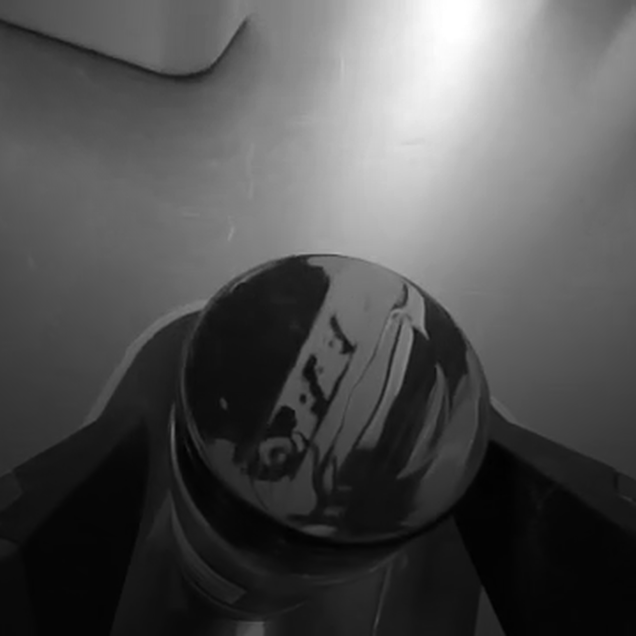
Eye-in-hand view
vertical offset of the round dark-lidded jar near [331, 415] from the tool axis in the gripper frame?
1.8 centimeters up.
